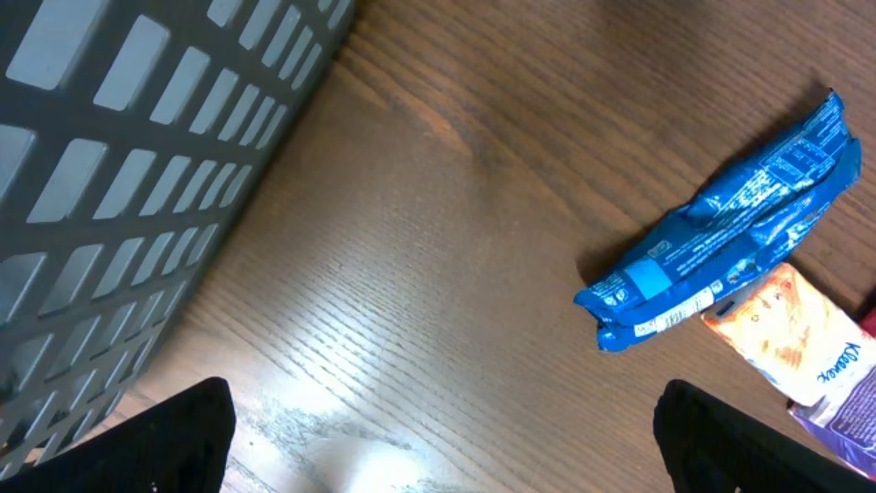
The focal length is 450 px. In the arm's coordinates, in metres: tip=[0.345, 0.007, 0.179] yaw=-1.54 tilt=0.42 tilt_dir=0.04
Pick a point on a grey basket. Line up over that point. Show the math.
Grey basket: pixel (156, 88)
Where the gripper would land: (440, 288)
Gap right in the image ≈ -0.086 m
Gap up in the image ≈ 0.079 m
Image right, in the arm's axes = (cos(yaw), sin(yaw)) = (cos(-1.54), sin(-1.54)) = (0.031, -1.000)
Image up, in the arm's axes = (-sin(yaw), cos(yaw)) = (1.000, 0.031)
Move = gap right × image right + gap up × image up = -0.086 × (0.031, -1.000) + 0.079 × (1.000, 0.031) = (0.076, 0.088) m
Target = tip + move = (0.345, 0.007) + (0.076, 0.088) = (0.421, 0.095) m
Length of the move = √(0.076² + 0.088²) = 0.116 m
Lined up before the move (within 0.02 m)? 0.116 ≥ 0.02, so no
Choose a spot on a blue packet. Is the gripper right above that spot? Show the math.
Blue packet: pixel (728, 234)
Where the gripper would land: (440, 288)
Gap right in the image ≈ 0.167 m
Gap up in the image ≈ 0.036 m
Image right, in the arm's axes = (cos(yaw), sin(yaw)) = (cos(-1.54), sin(-1.54)) = (0.031, -1.000)
Image up, in the arm's axes = (-sin(yaw), cos(yaw)) = (1.000, 0.031)
Move = gap right × image right + gap up × image up = 0.167 × (0.031, -1.000) + 0.036 × (1.000, 0.031) = (0.041, -0.166) m
Target = tip + move = (0.345, 0.007) + (0.041, -0.166) = (0.386, -0.159) m
Length of the move = √(0.041² + (-0.166)²) = 0.171 m
Lined up (within 0.02 m)? 0.171 ≥ 0.02, so no
